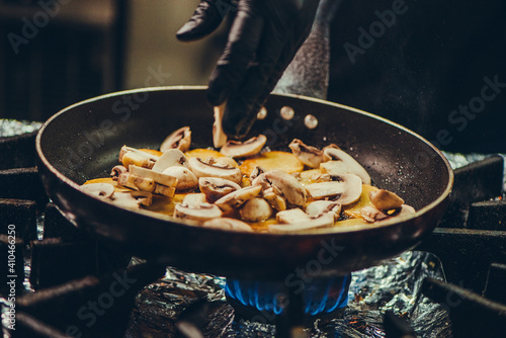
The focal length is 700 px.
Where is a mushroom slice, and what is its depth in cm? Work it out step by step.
Position in the image: (304, 225)
Edges: (269, 231), (333, 219)
Apparent span = √((333 − 269)² + (231 − 219)²) = 65 px
True span ≈ 4.2 cm
Depth = focal length × true span / apparent span = 700 × 4.2 / 65 = 45.2 cm
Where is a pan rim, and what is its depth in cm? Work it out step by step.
Position in the image: (251, 234)
Edges: (35, 140), (451, 188)
Apparent span = √((451 − 35)² + (188 − 140)²) = 419 px
True span ≈ 24.6 cm
Depth = focal length × true span / apparent span = 700 × 24.6 / 419 = 41.1 cm
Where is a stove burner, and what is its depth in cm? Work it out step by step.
Position in the image: (279, 300)
Edges: (228, 299), (347, 296)
Apparent span = √((347 − 228)² + (299 − 296)²) = 119 px
True span ≈ 8.2 cm
Depth = focal length × true span / apparent span = 700 × 8.2 / 119 = 48.2 cm
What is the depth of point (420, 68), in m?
0.67
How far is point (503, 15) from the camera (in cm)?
62.6
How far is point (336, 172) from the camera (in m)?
0.59
